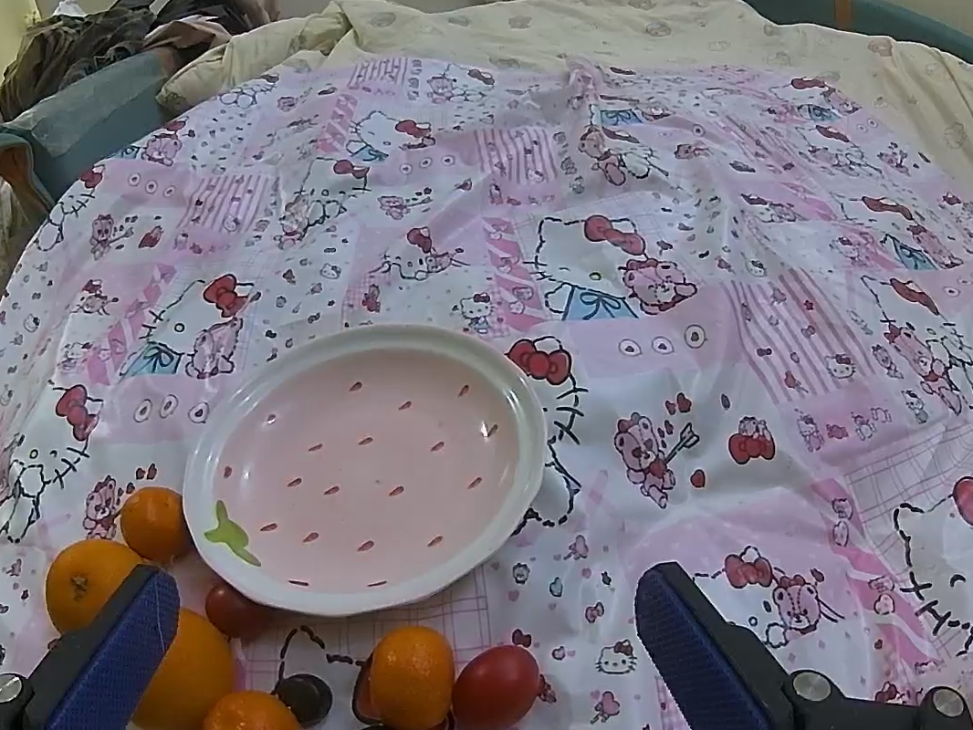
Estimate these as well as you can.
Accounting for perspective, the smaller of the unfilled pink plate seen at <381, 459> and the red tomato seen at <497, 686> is the red tomato.
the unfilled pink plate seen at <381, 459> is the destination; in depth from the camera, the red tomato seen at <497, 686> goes farther
